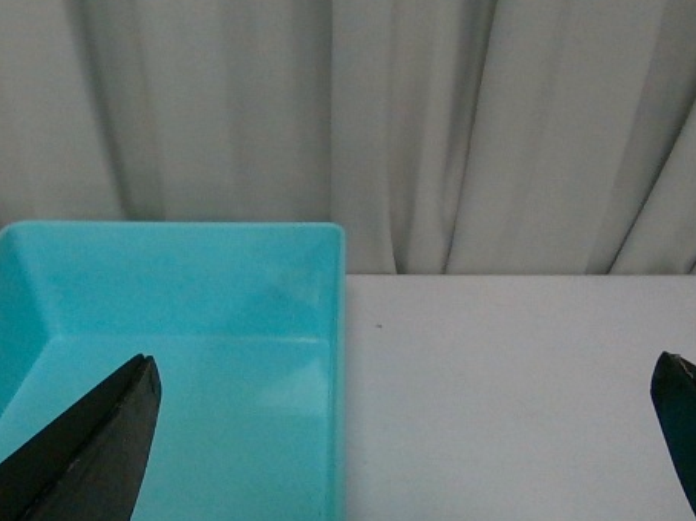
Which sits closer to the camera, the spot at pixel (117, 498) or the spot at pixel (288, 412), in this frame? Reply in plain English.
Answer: The spot at pixel (117, 498) is nearer the lens.
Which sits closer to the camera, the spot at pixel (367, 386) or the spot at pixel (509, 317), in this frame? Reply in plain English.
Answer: The spot at pixel (367, 386) is nearer the lens.
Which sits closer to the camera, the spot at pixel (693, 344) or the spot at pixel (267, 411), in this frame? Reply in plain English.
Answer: The spot at pixel (267, 411) is nearer the lens.
